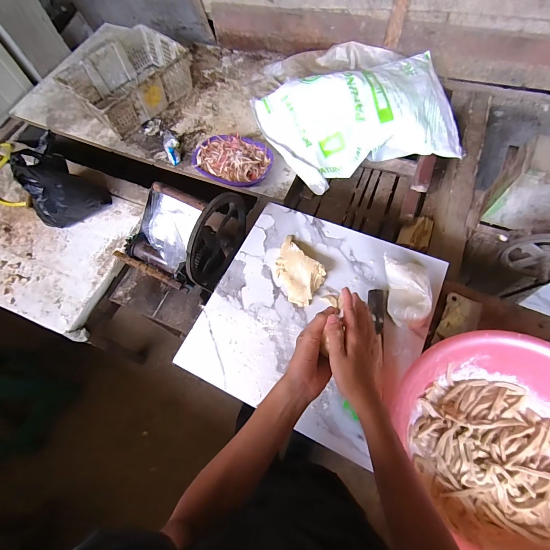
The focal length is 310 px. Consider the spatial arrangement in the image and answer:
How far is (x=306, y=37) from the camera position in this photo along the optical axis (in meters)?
1.42

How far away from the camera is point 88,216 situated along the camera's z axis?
119.0 centimetres

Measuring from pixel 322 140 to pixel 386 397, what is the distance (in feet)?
2.99

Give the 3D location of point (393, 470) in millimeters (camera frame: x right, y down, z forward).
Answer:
(148, 244, 382)

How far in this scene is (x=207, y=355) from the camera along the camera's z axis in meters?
0.70

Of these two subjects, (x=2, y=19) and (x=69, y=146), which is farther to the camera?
(x=2, y=19)

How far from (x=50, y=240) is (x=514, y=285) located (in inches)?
68.35

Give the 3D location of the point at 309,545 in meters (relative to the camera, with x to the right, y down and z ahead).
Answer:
(0.041, 0.315, 0.357)

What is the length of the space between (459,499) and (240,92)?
1581 mm

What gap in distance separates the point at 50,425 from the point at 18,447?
0.419 feet

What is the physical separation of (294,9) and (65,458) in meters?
2.21

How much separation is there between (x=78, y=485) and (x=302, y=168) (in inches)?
65.00

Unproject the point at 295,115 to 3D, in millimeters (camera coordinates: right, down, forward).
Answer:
(74, -589, 1135)

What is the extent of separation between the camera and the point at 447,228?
1.08 m

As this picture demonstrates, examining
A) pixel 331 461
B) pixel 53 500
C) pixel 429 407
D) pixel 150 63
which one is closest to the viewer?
pixel 429 407

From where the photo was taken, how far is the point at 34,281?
1.09 metres

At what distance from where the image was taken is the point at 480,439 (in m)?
0.58

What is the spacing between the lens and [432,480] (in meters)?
0.58

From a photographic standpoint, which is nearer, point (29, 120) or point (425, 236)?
point (425, 236)

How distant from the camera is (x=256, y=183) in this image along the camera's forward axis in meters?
1.13

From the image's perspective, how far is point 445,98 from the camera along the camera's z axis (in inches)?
44.73

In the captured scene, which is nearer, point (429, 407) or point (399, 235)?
point (429, 407)

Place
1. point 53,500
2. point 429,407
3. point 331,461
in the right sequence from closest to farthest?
point 429,407 → point 331,461 → point 53,500
